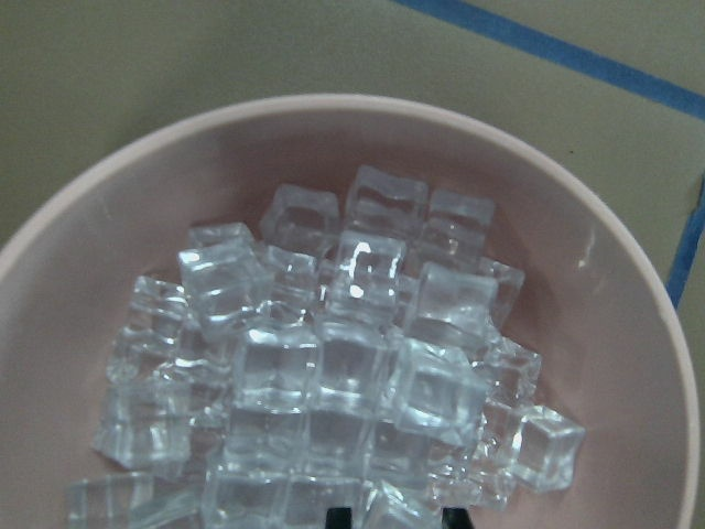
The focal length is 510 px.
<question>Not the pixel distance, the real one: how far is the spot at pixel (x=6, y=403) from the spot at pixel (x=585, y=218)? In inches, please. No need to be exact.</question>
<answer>Roughly 6 in in a straight line.</answer>
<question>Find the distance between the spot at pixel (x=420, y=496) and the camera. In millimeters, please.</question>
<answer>It's roughly 177 mm from the lens.</answer>
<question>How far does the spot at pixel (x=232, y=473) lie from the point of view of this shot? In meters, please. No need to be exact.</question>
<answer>Around 0.17 m.</answer>
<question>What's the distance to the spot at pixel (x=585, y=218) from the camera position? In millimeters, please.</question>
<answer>Its depth is about 136 mm.</answer>
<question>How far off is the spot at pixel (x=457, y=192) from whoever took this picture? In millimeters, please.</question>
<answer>About 162 mm from the camera.</answer>
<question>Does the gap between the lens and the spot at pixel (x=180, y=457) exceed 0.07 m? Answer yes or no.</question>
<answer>Yes.</answer>
